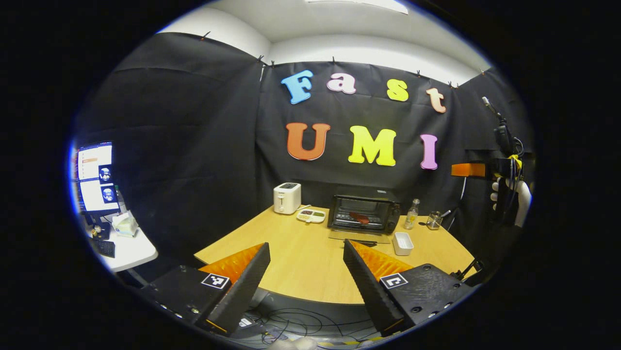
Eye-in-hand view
Operator: How far away from the viewer does the surface at x=218, y=248 sit?
Robot: 0.454 metres.
Operator: What is the depth value of the surface at x=367, y=255?
Robot: 0.109 metres.
Operator: How far from the camera would you say the surface at x=208, y=120 is?
Robot: 0.721 metres.
